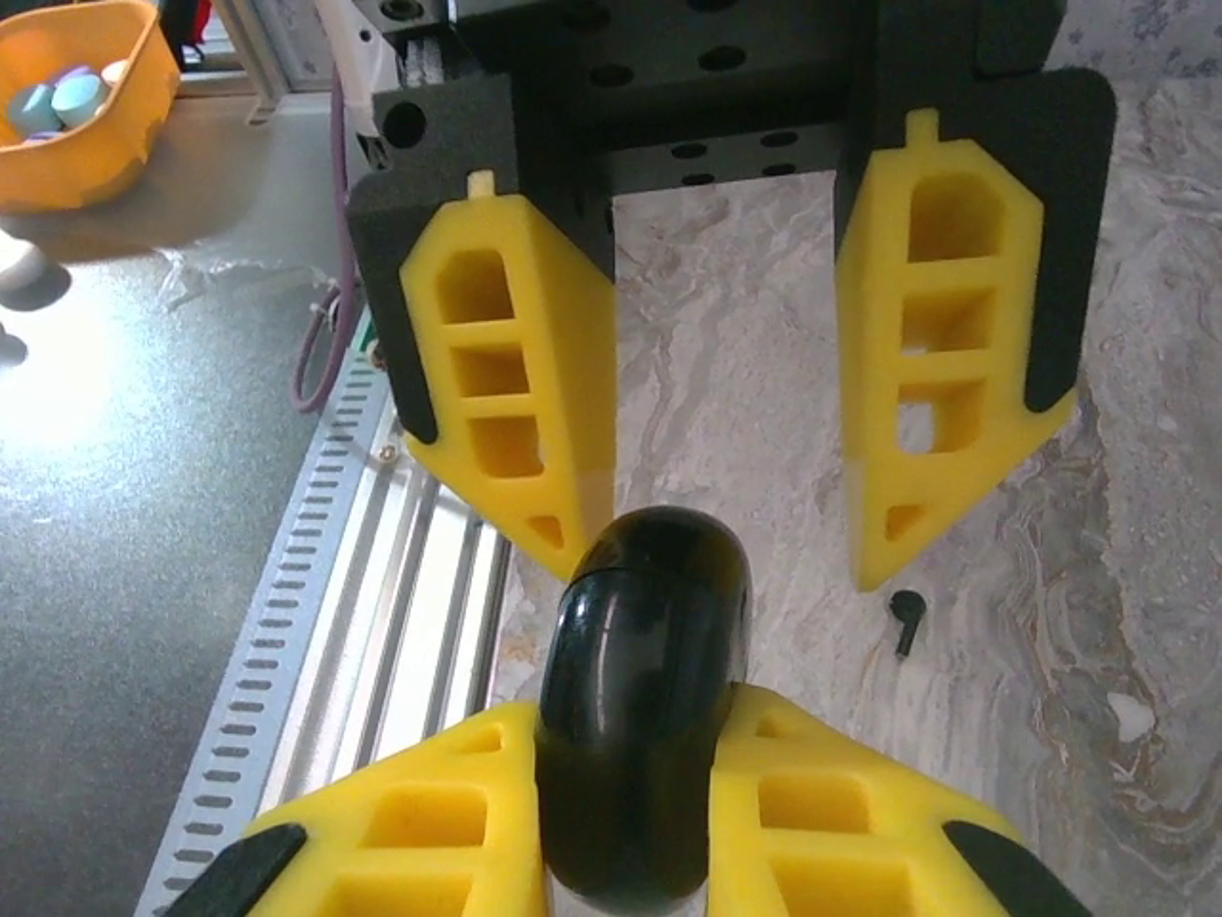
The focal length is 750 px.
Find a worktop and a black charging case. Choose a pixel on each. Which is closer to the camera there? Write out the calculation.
Worktop: at (1186, 383), depth ≈ 43.0 cm
Black charging case: at (646, 612), depth ≈ 7.8 cm
Comparison: 7.8 < 43.0
Closer: black charging case
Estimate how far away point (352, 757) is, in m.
0.35
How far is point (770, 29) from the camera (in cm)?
10.1
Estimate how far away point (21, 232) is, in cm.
61.6
